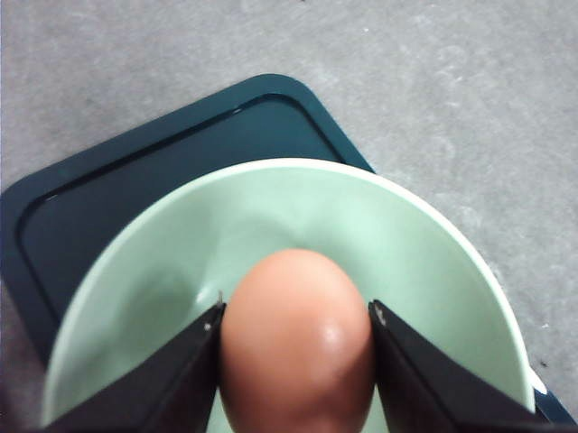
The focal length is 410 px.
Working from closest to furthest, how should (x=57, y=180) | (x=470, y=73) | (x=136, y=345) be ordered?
(x=136, y=345), (x=57, y=180), (x=470, y=73)

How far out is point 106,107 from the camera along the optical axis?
0.212 metres

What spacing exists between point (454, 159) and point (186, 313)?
16.3cm

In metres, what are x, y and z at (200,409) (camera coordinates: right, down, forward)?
(-0.024, 0.047, 0.099)

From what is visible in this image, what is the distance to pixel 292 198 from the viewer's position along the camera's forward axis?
0.516 ft

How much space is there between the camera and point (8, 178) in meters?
0.190

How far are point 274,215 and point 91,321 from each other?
0.072 m

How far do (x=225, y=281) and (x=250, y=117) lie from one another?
0.303 ft

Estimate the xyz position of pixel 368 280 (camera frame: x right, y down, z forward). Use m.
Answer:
(0.029, 0.028, 0.173)

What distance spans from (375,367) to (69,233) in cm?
14.4

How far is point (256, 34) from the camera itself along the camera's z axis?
24.6 centimetres

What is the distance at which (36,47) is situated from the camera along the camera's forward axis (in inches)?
8.68

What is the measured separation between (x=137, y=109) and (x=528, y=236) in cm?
21.5

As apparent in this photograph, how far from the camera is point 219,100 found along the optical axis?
21.4 centimetres

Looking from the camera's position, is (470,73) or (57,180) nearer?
(57,180)

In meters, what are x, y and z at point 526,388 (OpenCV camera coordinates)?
(0.069, 0.053, 0.126)

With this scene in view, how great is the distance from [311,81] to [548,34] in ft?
0.580

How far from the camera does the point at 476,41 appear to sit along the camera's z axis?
10.61 inches

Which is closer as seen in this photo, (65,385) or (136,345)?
(65,385)

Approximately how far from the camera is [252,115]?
218mm

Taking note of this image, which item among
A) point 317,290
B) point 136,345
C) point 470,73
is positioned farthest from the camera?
point 470,73

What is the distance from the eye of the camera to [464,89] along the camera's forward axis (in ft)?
0.824

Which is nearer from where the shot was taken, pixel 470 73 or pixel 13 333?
pixel 13 333
